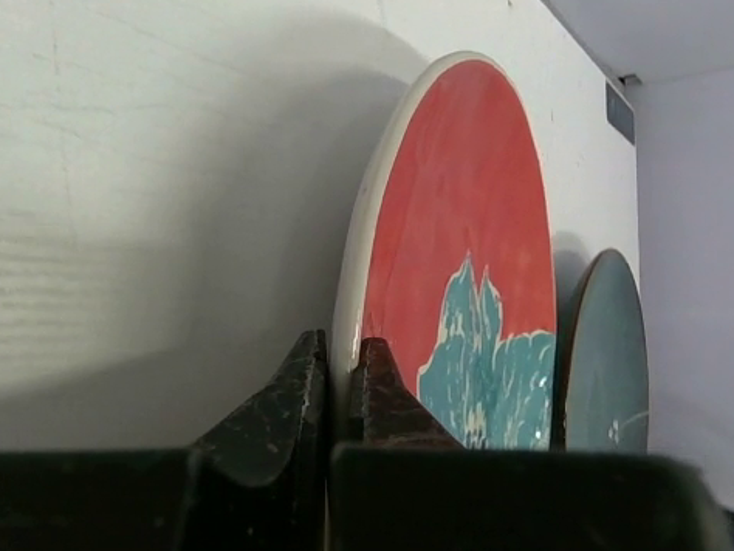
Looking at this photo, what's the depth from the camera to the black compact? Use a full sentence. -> I can't tell, because I don't see any black compact.
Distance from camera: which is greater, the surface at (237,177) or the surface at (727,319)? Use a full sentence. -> Depth comparison of the surface at (237,177) and the surface at (727,319): the farther is the surface at (727,319).
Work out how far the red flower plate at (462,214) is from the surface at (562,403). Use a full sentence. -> From the red flower plate at (462,214) to the surface at (562,403) it is 142 millimeters.
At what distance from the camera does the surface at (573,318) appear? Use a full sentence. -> From the viewpoint of this photo, the surface at (573,318) is 329 millimeters away.
